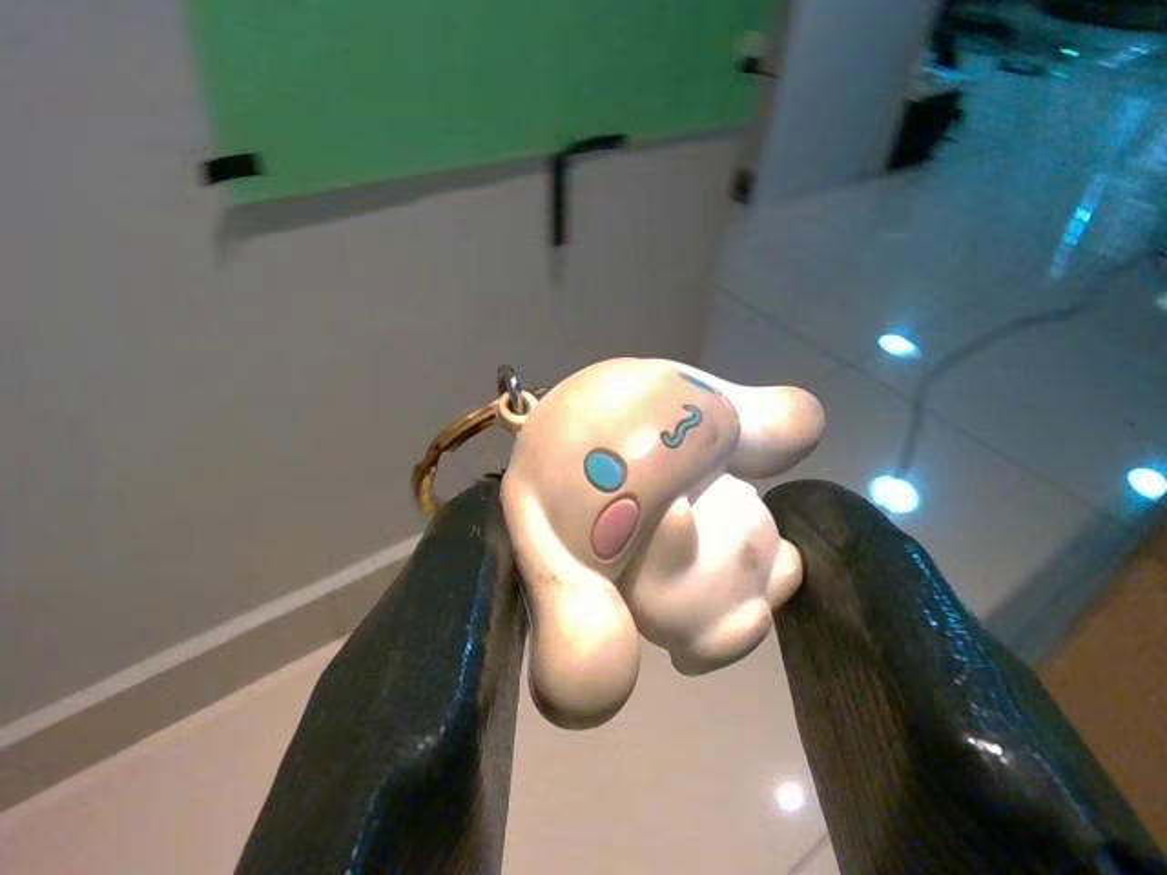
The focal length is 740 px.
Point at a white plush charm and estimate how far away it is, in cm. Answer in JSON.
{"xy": [633, 520], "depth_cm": 8.0}
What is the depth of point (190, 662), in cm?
79.6
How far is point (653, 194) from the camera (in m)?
0.85
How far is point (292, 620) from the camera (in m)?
0.85
